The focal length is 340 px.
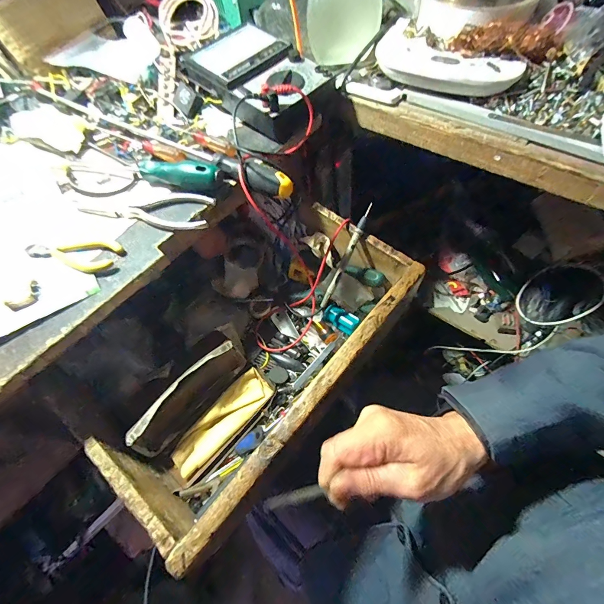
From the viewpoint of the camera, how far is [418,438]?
0.258 m

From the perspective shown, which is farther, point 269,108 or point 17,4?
point 17,4

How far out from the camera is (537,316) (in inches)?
24.47

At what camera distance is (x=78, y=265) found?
0.332m

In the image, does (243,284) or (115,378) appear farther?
(243,284)

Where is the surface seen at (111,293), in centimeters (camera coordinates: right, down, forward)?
(-17.8, -0.7, 31.7)

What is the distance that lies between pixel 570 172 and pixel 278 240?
1.118ft

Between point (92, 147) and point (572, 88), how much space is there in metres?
0.553

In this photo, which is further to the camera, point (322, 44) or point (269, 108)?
point (322, 44)

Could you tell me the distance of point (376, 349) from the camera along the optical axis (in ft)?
3.020

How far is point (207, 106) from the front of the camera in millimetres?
440

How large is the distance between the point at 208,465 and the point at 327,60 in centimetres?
55.1

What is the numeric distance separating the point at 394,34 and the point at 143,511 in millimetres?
586

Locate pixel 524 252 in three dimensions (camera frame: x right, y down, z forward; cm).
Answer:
(44.8, -9.8, 66.8)

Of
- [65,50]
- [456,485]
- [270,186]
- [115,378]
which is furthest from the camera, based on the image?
[65,50]

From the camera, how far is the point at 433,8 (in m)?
0.392

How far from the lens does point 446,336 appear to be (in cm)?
86.2

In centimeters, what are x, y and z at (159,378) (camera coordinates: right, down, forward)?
(-18.1, 9.7, 42.9)

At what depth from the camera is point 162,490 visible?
36.8cm

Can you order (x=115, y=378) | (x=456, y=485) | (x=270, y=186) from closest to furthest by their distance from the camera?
(x=456, y=485) < (x=270, y=186) < (x=115, y=378)

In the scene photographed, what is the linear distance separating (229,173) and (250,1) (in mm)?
314

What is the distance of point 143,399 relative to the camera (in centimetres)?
41.4

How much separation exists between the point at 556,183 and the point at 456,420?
26.6 centimetres
